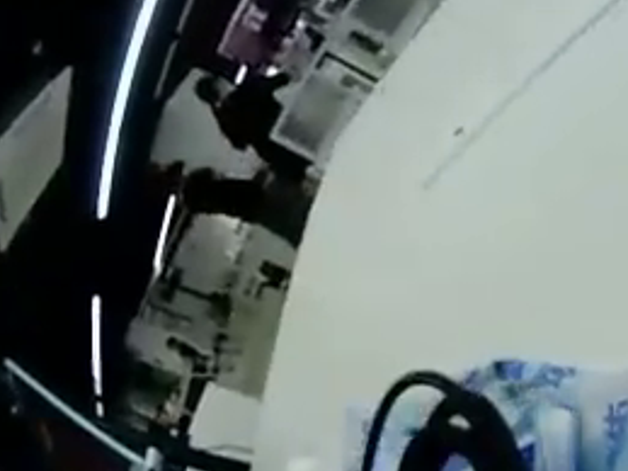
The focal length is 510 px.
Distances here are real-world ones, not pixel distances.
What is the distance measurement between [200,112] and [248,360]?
2.88m

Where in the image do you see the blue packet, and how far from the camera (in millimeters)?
[600, 430], 132 millimeters

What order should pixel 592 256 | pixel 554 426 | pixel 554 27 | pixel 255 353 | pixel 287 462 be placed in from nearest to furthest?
1. pixel 554 426
2. pixel 592 256
3. pixel 554 27
4. pixel 287 462
5. pixel 255 353

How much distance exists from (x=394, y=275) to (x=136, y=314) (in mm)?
6176

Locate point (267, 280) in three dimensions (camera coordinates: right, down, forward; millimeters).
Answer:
(-464, 423, 5053)

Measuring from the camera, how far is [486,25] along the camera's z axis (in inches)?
21.16

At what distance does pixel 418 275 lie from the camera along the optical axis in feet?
1.23

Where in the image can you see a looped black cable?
(442,430)

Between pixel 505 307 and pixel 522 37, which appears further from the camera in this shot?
pixel 522 37

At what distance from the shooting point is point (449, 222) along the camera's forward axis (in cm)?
36.1

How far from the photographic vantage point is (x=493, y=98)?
1.296 ft

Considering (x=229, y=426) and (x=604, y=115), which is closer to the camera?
(x=604, y=115)

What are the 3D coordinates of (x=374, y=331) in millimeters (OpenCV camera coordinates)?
(49, 78, 411)

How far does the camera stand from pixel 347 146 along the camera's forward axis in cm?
104.4

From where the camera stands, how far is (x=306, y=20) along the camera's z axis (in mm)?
3455

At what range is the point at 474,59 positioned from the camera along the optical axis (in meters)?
0.51

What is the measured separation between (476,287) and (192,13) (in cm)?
580.6

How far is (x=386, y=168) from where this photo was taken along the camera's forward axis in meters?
0.62

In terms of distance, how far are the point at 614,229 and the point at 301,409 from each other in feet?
1.37
